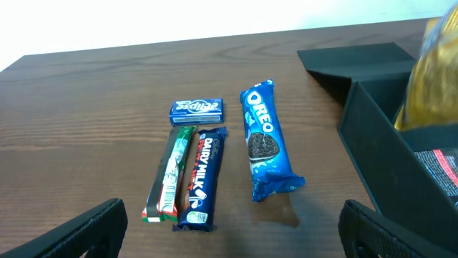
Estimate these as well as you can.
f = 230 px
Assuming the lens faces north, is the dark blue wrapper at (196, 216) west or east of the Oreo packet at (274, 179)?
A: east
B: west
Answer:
B: west
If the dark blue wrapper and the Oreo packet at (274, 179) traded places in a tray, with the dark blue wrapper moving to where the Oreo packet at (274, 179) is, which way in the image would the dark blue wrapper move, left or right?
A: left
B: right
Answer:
B: right
